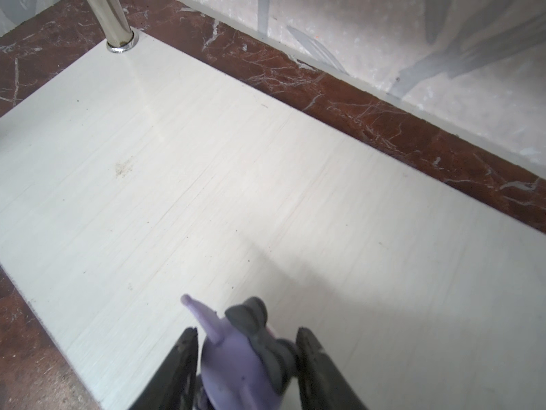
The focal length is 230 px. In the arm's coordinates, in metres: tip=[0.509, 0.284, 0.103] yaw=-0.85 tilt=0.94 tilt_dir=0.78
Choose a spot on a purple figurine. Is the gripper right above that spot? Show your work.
Purple figurine: at (248, 362)
Spot straight below the gripper: (245, 338)
Error right in the image ≈ 0.003 m
Error up in the image ≈ -0.006 m
Image right, in the arm's axes = (cos(yaw), sin(yaw)) = (cos(-0.85), sin(-0.85)) = (0.660, -0.751)
Image up, in the arm's axes = (-sin(yaw), cos(yaw)) = (0.751, 0.660)
Move = error right × image right + error up × image up = 0.003 × (0.660, -0.751) + (-0.006) × (0.751, 0.660) = (-0.003, -0.006) m
Goal = tip + move = (0.509, 0.284) + (-0.003, -0.006) = (0.506, 0.278) m
Length of the move = √((-0.003)² + (-0.006)²) = 0.007 m
Lined up (within 0.02 m)? 0.007 < 0.02, so yes
